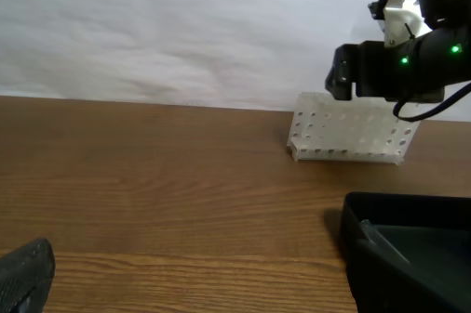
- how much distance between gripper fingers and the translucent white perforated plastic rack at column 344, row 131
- 42.7 centimetres.
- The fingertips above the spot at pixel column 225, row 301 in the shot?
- Yes.
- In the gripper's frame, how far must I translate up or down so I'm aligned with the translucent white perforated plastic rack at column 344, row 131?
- Down: 10.7 centimetres.
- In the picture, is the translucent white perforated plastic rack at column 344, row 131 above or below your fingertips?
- Above.
